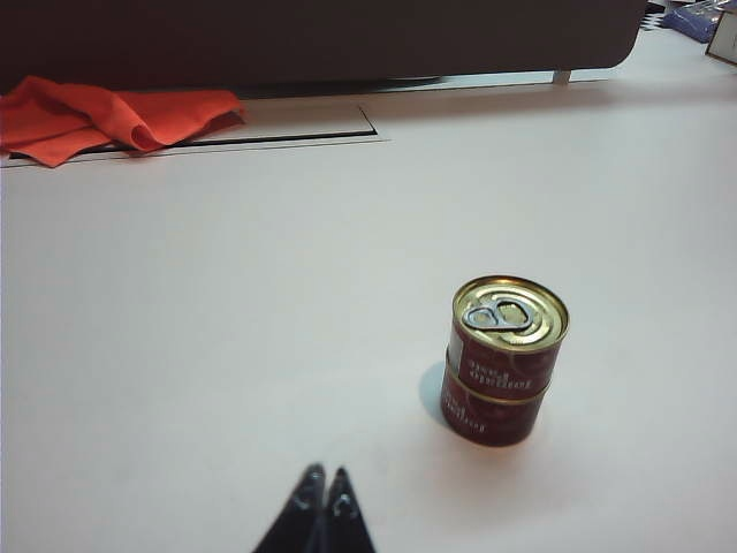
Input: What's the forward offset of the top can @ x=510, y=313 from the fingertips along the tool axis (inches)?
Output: 5.7 in
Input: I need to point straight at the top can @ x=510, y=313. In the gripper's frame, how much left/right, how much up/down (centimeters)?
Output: 7.1 cm to the right and 5.6 cm down
